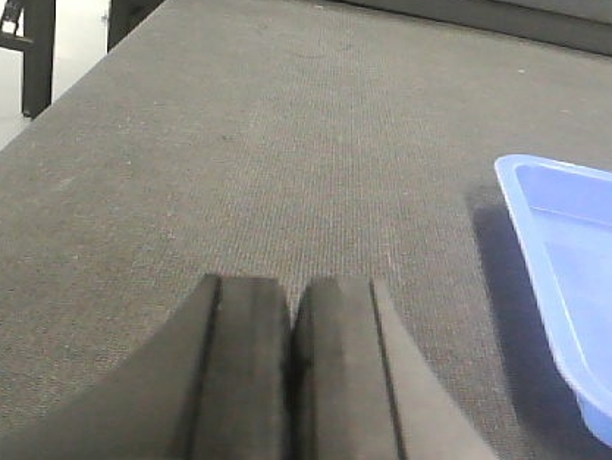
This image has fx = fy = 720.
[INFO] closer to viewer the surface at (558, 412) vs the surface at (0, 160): The surface at (558, 412).
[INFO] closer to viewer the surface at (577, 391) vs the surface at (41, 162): The surface at (577, 391).
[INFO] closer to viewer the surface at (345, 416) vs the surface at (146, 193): The surface at (345, 416).
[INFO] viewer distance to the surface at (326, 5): 914 mm.
